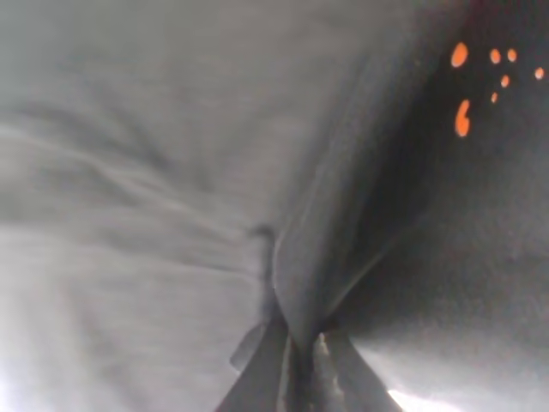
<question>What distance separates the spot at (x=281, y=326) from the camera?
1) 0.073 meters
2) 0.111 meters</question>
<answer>2) 0.111 meters</answer>
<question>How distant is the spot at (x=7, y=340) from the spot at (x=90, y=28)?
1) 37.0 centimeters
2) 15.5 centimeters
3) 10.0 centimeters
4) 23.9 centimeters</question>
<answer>2) 15.5 centimeters</answer>
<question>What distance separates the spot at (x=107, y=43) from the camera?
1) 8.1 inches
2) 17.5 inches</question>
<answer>1) 8.1 inches</answer>
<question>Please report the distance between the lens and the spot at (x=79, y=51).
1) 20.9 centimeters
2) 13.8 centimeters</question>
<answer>1) 20.9 centimeters</answer>
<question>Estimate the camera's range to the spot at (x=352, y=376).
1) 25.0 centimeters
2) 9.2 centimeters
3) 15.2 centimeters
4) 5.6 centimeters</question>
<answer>2) 9.2 centimeters</answer>
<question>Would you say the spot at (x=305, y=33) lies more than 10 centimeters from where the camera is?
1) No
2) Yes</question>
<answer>2) Yes</answer>
